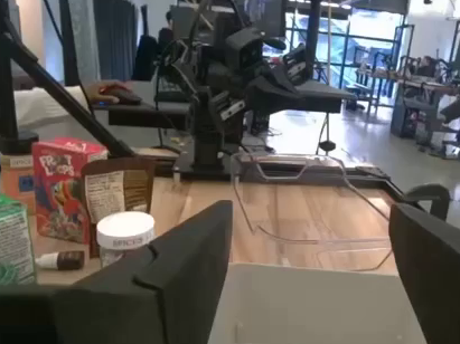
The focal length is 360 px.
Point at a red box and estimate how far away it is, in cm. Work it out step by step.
Position in the image: (62, 155)
Edge pixels: (53, 237), (72, 139)
Apparent span = √((72 − 53)² + (237 − 139)²) = 100 px
Real span ≈ 12.7 cm
Depth = focal length × real span / apparent span = 360 × 12.7 / 100 = 45.7 cm
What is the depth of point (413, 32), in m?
4.79
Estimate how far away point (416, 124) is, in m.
4.91
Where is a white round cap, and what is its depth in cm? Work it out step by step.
Position in the image: (124, 229)
Edge pixels: (96, 230), (153, 230)
Apparent span = 153 − 96 = 57 px
Real span ≈ 4.3 cm
Depth = focal length × real span / apparent span = 360 × 4.3 / 57 = 27.2 cm
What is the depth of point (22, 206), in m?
0.29
